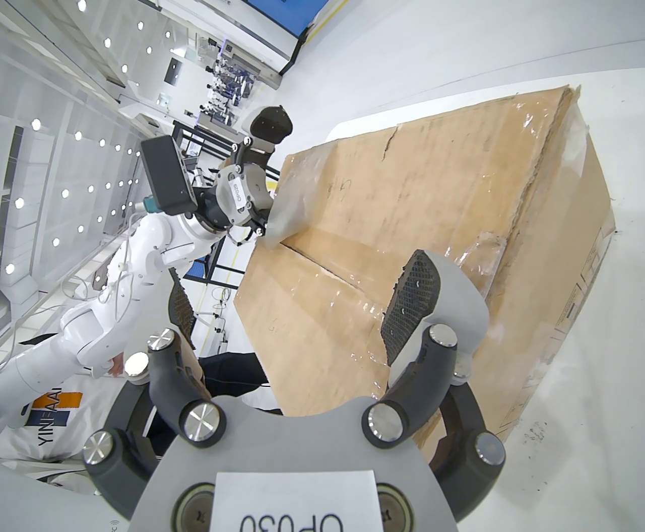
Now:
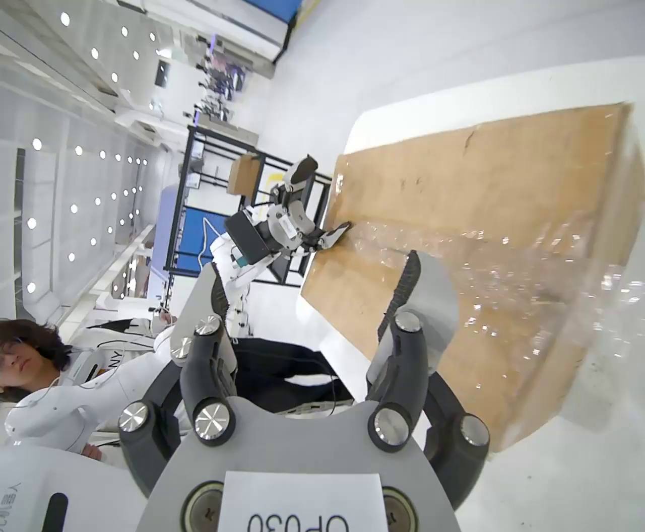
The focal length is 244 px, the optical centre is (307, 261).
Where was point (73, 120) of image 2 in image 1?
[76, 105]
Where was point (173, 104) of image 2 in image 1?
[179, 102]
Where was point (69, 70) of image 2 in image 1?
[79, 57]
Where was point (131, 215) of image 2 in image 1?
[123, 207]
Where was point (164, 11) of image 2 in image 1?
[178, 10]
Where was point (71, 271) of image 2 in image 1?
[54, 257]
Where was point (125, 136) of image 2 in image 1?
[128, 127]
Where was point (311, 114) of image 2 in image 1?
[311, 126]
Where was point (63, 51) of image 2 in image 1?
[76, 37]
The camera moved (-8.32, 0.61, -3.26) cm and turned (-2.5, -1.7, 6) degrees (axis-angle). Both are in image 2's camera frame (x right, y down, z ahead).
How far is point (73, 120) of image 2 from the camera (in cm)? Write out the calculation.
Same point in image 1: (76, 105)
Lens distortion: too large to triangulate
Depth by eye ≈ 416.8 cm
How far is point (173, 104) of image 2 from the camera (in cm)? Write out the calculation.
Same point in image 1: (179, 102)
Lens distortion: too large to triangulate
Depth by eye ≈ 468.4 cm
